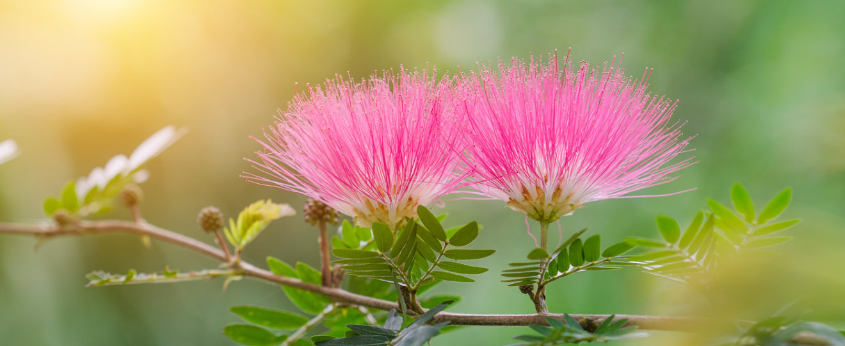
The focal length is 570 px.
### Does the width of the pink powderpuff flower at (564,134) exceed 1 inch?
(A) No
(B) Yes
B

### Which is bigger, really: the bare brown stem at (324,255) or the pink flower cluster at (473,140)?
(A) the pink flower cluster
(B) the bare brown stem
A

### Now determine: the bare brown stem at (324,255) or the pink flower cluster at (473,140), which is farther from the camera?
(A) the bare brown stem
(B) the pink flower cluster
A

